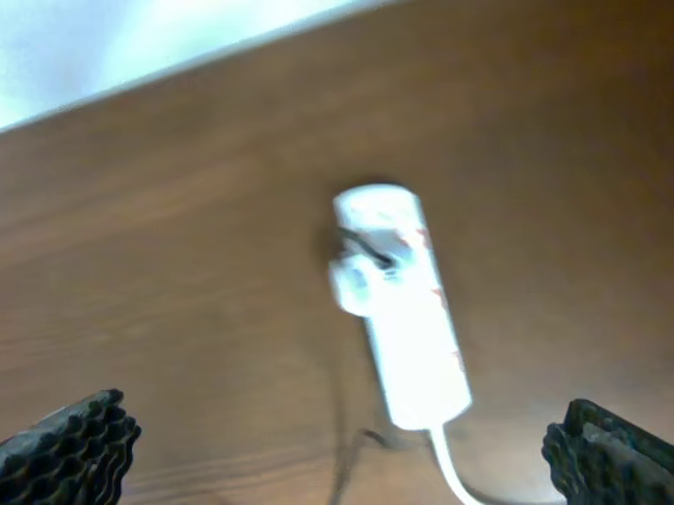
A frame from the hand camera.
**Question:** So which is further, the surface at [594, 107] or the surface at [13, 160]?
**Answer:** the surface at [13, 160]

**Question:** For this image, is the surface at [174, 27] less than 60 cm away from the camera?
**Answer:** yes

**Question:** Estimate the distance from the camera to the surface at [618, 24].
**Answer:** 41.8 cm

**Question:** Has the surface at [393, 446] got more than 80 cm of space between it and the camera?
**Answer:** no

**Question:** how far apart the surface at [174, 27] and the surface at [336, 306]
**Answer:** 29.9 cm

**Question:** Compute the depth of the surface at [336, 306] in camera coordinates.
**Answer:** 42.6 cm

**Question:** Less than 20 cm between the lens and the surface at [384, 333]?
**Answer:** no

